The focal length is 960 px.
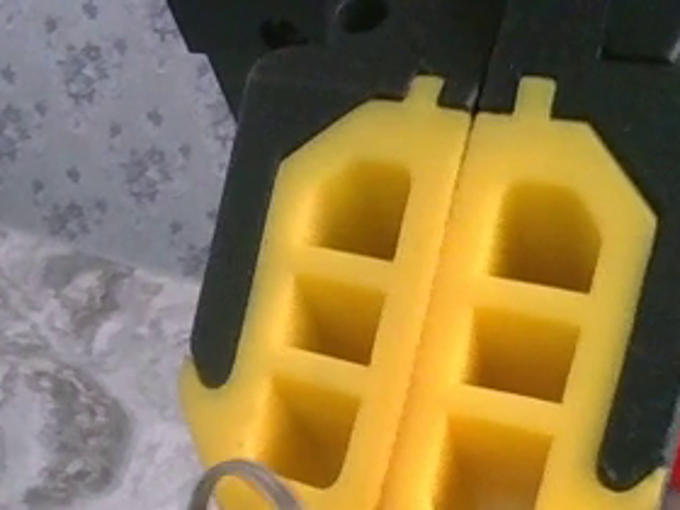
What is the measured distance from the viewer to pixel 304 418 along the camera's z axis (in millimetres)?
104

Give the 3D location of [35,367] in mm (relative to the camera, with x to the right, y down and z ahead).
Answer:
(-185, 68, 567)

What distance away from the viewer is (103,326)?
61.9 cm

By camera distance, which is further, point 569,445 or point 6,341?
point 6,341

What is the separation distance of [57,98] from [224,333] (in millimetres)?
677

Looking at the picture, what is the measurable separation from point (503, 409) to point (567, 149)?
26mm

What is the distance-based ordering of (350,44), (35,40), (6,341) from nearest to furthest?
1. (350,44)
2. (6,341)
3. (35,40)

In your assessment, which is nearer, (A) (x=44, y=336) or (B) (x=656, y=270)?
(B) (x=656, y=270)

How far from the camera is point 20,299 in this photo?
24.42 inches

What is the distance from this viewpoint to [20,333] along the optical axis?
59.2 centimetres

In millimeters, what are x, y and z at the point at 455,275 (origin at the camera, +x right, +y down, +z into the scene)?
(11, 2, 96)

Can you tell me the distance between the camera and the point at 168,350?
2.021 ft

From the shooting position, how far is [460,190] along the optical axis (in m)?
0.098

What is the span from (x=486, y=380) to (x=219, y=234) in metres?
0.033

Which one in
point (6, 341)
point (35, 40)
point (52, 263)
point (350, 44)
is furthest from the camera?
point (35, 40)

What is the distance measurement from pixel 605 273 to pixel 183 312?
1.909 ft

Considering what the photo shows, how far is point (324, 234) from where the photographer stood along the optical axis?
10.6cm

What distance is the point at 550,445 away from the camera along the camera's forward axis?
0.297 feet

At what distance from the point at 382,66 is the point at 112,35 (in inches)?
25.21

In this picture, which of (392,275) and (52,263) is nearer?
(392,275)

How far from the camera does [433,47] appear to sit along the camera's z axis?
10.7 centimetres

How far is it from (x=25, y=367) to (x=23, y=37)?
10.93 inches

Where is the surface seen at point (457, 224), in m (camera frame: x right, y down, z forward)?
(0.012, -0.003, 0.097)
